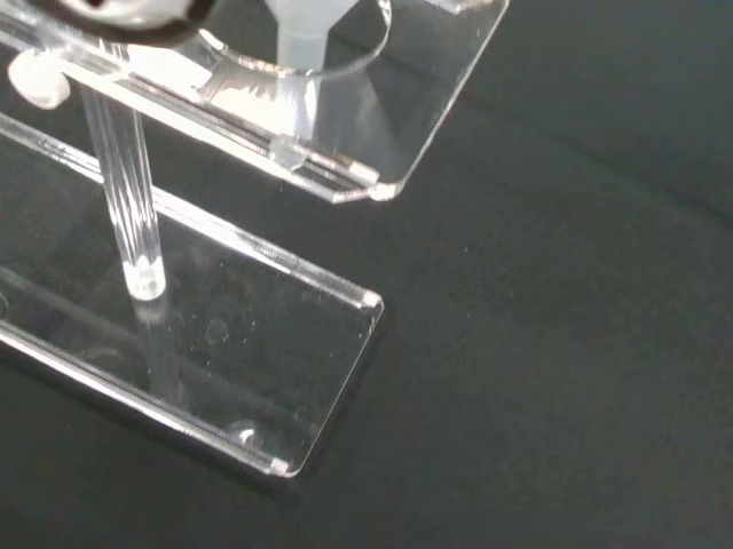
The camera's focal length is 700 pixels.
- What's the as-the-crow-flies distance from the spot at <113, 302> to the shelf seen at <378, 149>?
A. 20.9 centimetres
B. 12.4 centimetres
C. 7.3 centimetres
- A
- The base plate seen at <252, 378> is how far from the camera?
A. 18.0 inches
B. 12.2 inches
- B
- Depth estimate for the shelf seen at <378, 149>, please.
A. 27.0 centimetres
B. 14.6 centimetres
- B
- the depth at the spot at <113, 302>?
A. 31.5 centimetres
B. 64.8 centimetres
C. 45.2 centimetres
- A
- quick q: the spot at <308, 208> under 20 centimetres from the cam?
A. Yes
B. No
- B
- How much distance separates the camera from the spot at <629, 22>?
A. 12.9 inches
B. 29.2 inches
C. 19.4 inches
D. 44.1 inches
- C
